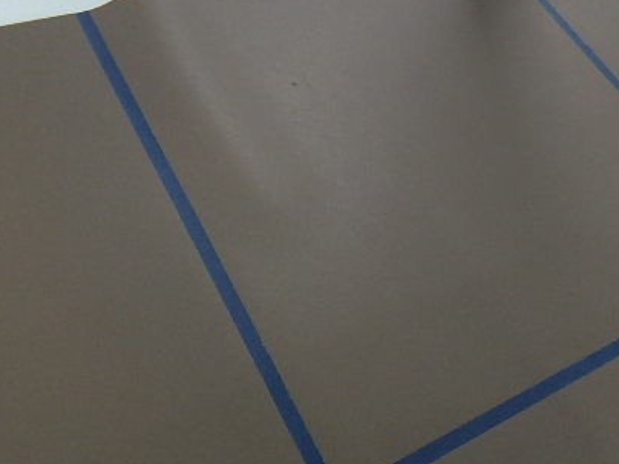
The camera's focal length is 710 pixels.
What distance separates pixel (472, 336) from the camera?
0.449 m
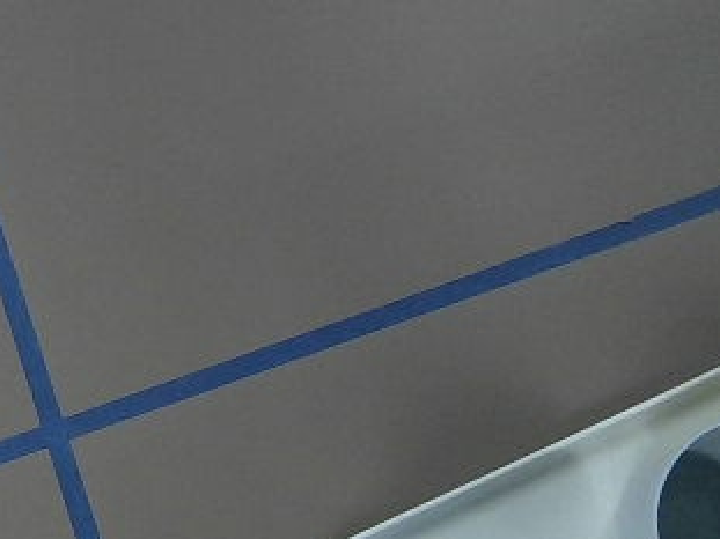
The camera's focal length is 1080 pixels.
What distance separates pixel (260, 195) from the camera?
0.484 m
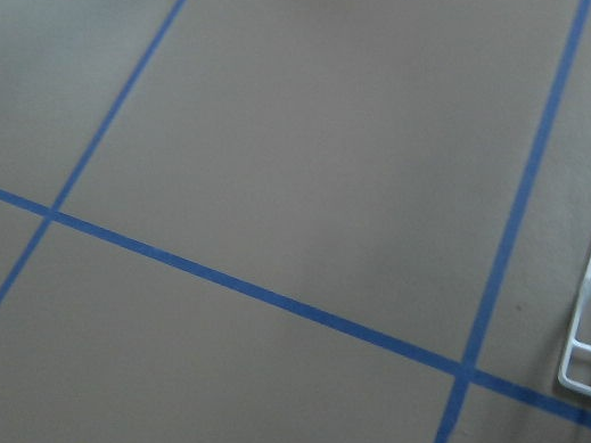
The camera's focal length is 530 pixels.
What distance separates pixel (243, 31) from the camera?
0.549 m
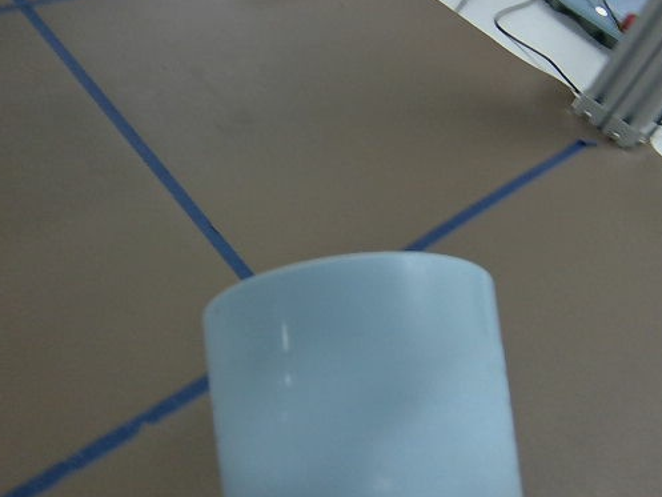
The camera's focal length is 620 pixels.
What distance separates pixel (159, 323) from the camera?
0.376 m
